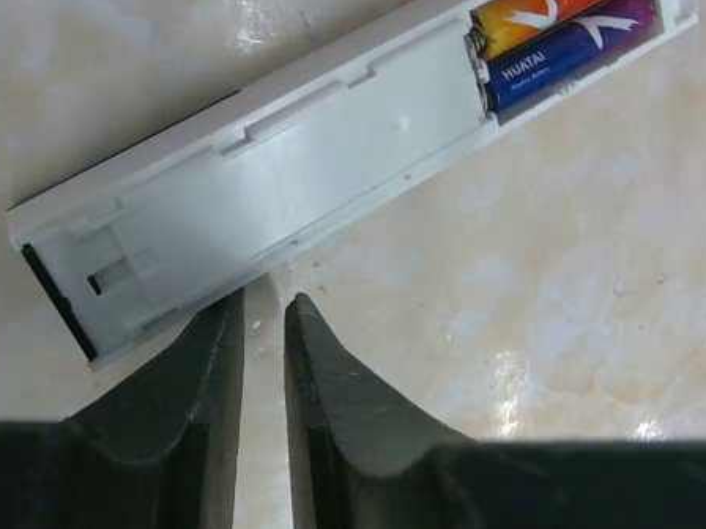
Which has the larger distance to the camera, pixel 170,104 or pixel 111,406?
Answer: pixel 170,104
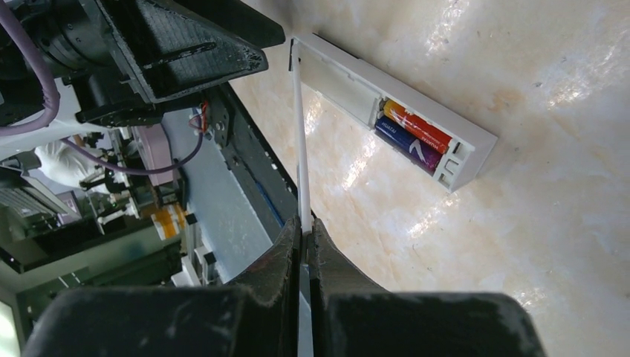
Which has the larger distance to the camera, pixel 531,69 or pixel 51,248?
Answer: pixel 51,248
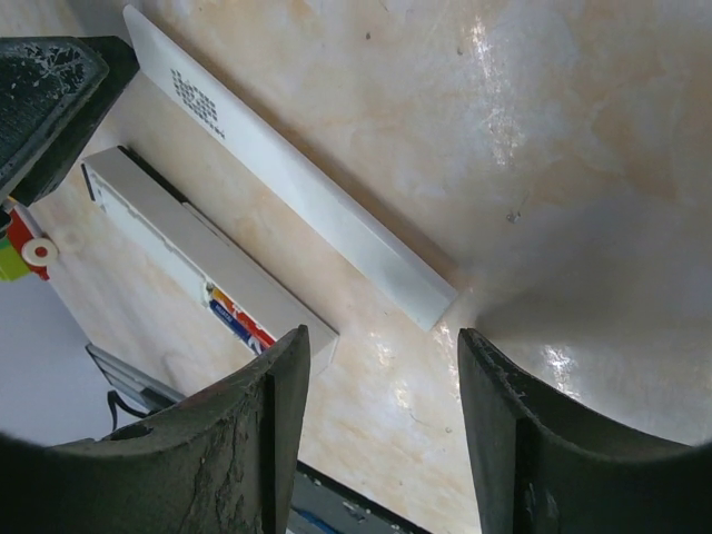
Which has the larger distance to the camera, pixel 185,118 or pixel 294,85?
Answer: pixel 185,118
